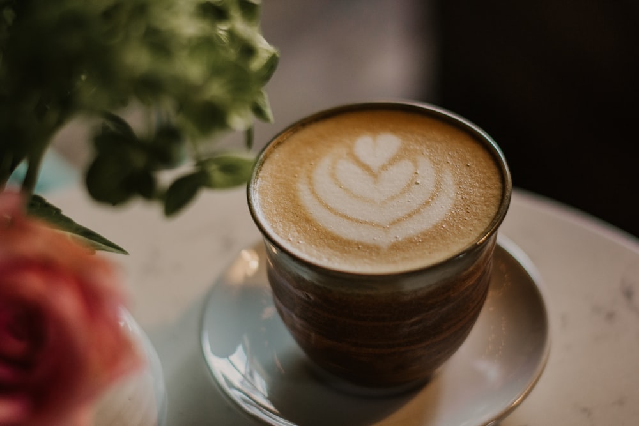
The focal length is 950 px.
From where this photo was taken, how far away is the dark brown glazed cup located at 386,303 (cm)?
~29.8 cm
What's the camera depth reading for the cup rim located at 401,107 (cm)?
~36.8 cm
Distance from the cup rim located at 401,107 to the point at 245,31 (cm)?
~10.6 cm
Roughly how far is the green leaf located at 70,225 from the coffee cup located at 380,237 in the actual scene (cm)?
~10.0 cm
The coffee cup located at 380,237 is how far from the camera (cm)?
~31.2 cm
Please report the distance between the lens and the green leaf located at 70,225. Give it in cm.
~27.3 cm
